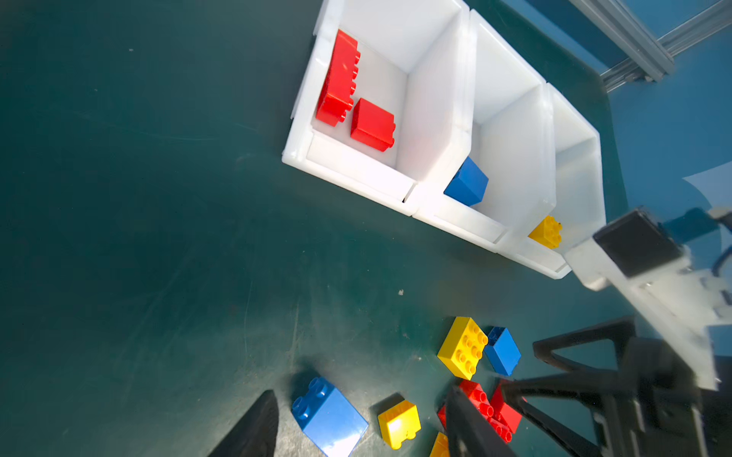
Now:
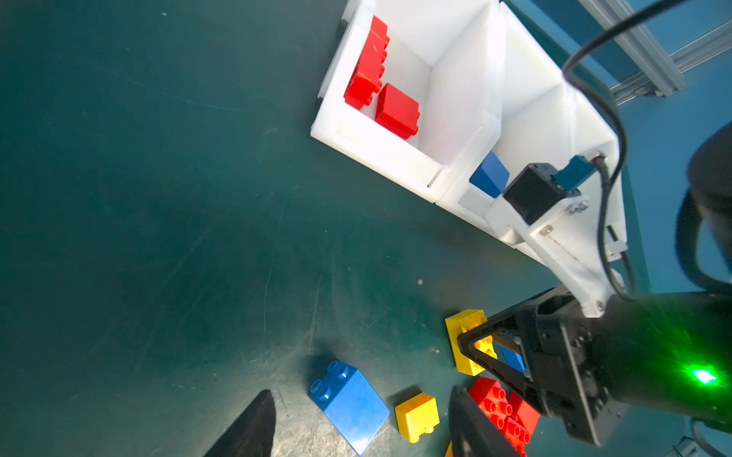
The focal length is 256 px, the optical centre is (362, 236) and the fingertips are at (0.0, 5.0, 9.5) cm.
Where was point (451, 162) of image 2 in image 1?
[424, 177]
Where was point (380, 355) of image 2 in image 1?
[362, 367]
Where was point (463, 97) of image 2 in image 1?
[435, 110]
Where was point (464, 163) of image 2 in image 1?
[438, 177]
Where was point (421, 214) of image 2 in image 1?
[399, 227]
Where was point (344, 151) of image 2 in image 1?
[317, 173]
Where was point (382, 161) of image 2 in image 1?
[355, 181]
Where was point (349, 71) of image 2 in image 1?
[316, 94]
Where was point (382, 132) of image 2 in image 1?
[352, 154]
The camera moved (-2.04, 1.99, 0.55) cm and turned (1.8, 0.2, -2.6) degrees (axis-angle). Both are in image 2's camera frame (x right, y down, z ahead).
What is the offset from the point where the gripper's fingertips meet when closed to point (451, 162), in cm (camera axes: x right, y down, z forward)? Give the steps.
Same point in image 1: (424, 177)
Lens distortion: small
Corrected for the turn = (424, 177) rotated by (-1.8, -0.2, 2.6) degrees = (425, 188)
Shift in x = 425 − 451 = -26 px
Pixels from centre = 425 − 362 = 63 px
Depth = (focal length × move right − pixels from centre × move ahead) ÷ shift = (256 × (-2.04) − 63 × 0.55) ÷ (-26) = (-522.24 − 34.65) ÷ (-26) = -556.89 ÷ (-26) = 21.4 cm
Right of the camera ≈ 7.4 cm
Down from the camera ≈ -5.8 cm
Offset = (right, down, depth) − fingertips = (7.4, -5.8, 21.4) − (0.0, 5.0, 9.5) = (7.4, -10.8, 11.9) cm
Would closing now pinch that exact spot? no
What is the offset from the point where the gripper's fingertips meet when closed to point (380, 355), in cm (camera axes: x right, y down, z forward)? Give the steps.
Same point in image 1: (362, 367)
Lens distortion: small
Corrected for the turn = (362, 367) rotated by (-1.8, -0.2, 2.6) degrees = (355, 377)
Shift in x = 355 − 380 = -25 px
Pixels from centre = 355 − 362 = -7 px
Depth = (focal length × move right − pixels from centre × move ahead) ÷ shift = (256 × (-2.04) − (-7) × 0.55) ÷ (-25) = (-522.24 − (-3.85)) ÷ (-25) = -518.39 ÷ (-25) = 20.7 cm
Right of the camera ≈ 1.5 cm
Down from the camera ≈ 9.0 cm
Offset = (right, down, depth) − fingertips = (1.5, 9.0, 20.7) − (0.0, 5.0, 9.5) = (1.5, 4.0, 11.2) cm
Would closing now pinch that exact spot? no
